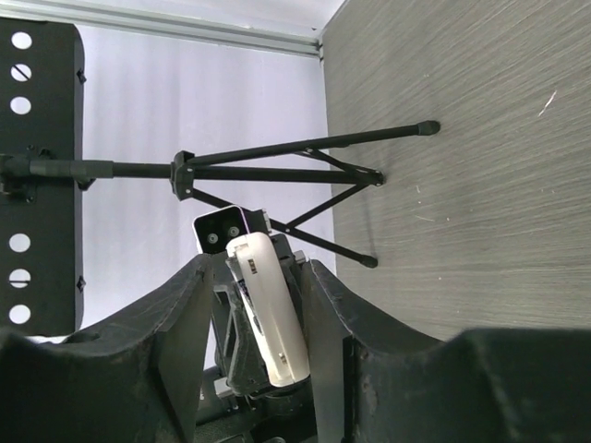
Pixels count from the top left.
Point (262,151) is at a depth of 0.488 m.
Point (8,77) is at a depth of 0.467 m.
Point (172,41) is at a depth of 0.774 m.
Point (316,363) is at a depth of 0.107 m.
Point (545,276) is at a depth of 0.378 m.
Point (372,351) is at a depth of 0.066 m.
The real-world distance between point (419,401) and point (316,363) is approximately 0.063 m.
